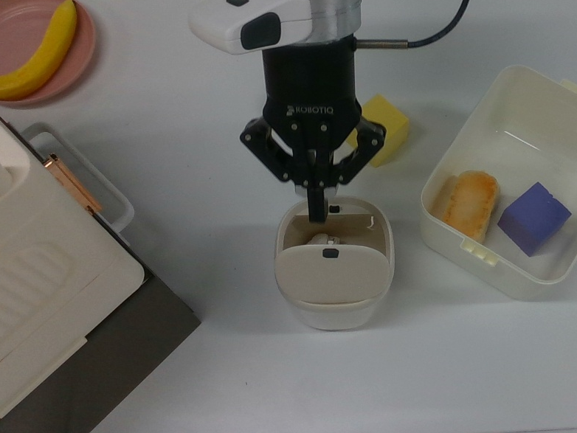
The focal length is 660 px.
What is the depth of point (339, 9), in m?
0.487
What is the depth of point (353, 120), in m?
0.550
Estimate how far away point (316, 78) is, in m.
0.509
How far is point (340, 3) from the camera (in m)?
0.485
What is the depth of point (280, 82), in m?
0.516
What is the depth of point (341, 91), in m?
0.527
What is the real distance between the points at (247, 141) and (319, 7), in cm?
14.8
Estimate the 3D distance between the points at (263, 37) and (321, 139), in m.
0.115
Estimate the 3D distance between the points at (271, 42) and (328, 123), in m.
0.100
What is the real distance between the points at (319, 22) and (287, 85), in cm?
5.9
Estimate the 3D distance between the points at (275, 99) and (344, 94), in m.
0.056
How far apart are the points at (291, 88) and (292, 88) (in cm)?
0.1
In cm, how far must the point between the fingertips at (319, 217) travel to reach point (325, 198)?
2.8
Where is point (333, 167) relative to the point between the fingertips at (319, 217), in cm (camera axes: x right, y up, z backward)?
1.5, 4.6, 2.4
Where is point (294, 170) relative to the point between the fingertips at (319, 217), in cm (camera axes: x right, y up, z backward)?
-1.9, 4.4, 2.9
